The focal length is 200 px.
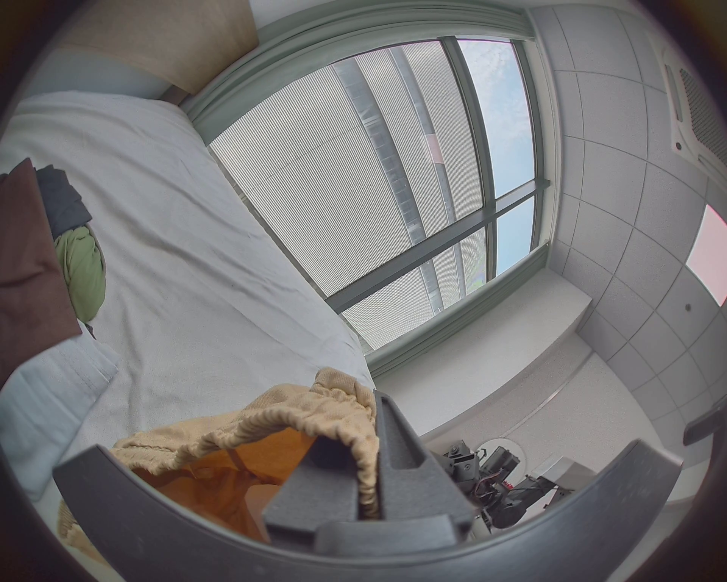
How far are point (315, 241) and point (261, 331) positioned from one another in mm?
888

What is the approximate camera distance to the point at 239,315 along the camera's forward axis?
0.462 metres

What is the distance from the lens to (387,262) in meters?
1.580

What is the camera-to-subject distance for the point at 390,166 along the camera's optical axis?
3.732 ft

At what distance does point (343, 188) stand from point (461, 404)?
2.104 m

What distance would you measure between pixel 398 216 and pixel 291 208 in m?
0.745

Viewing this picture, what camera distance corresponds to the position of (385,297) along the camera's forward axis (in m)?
1.648

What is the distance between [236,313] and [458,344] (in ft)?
7.117

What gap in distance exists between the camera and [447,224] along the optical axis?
60.96 inches

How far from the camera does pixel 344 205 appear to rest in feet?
3.945

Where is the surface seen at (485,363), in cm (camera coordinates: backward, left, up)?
(-176.7, -126.9, -75.4)

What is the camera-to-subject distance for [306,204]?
1120 millimetres

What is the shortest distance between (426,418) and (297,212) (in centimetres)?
208.2

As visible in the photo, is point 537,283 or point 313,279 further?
point 537,283

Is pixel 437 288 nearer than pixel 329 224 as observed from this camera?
No

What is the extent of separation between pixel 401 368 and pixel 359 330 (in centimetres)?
77.2

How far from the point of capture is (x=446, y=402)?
1698 mm

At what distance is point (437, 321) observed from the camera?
1.862 metres

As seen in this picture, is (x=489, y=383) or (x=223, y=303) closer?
(x=223, y=303)

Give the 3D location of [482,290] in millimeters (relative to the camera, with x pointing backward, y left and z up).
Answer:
(-1865, -1247, 14)

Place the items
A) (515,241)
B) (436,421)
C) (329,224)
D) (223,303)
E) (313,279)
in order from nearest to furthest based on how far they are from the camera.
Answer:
(223,303), (329,224), (313,279), (436,421), (515,241)

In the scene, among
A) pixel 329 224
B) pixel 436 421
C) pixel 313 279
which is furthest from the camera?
pixel 436 421

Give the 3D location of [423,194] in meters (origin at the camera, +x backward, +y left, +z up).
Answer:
(-1.327, -0.446, 0.715)
